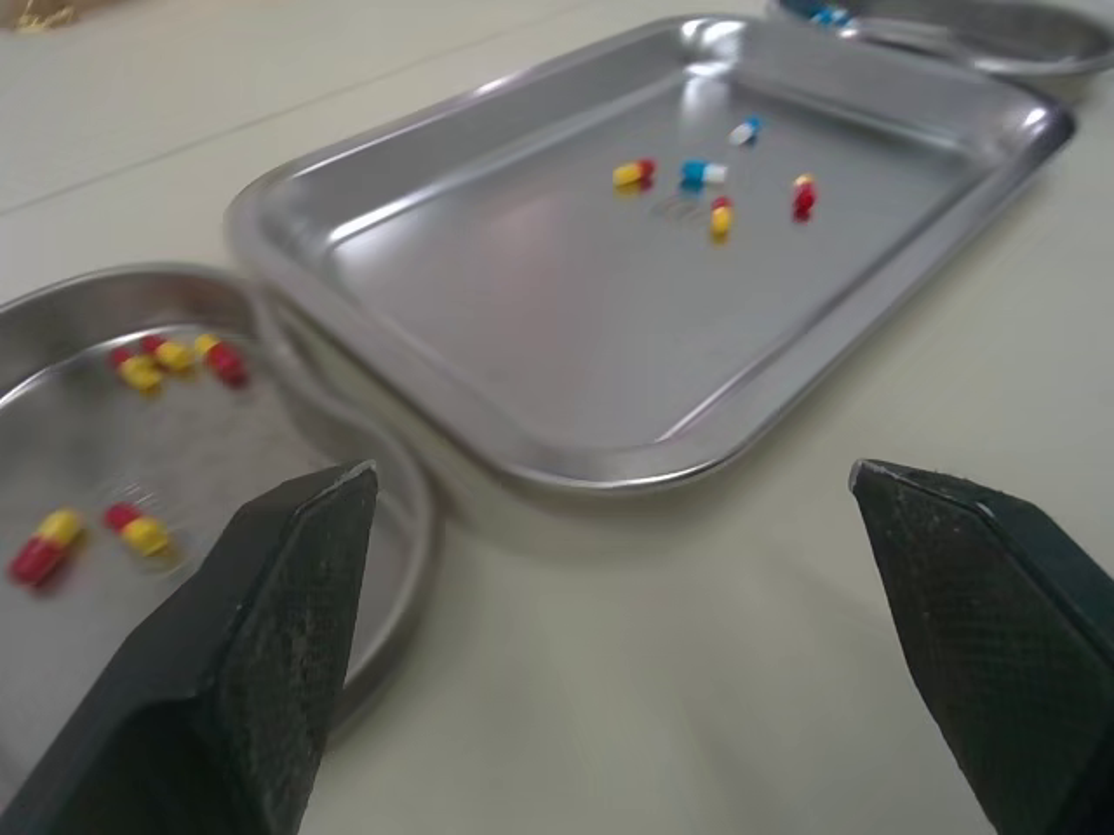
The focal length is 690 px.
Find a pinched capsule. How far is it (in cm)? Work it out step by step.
Pixel: (171, 355)
Opposite edges: (141, 345), (193, 362)
Span in pixels = √((193 − 141)² + (362 − 345)²) = 55 px
Actual span ≈ 1.8 cm
Distance = focal length × actual span / span in pixels = 690 × 1.8 / 55 = 22.6 cm
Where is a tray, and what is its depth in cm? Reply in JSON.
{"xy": [87, 444], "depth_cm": 19.3}
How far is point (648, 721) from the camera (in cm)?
13.7
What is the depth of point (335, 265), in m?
0.25
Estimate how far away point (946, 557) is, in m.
0.08
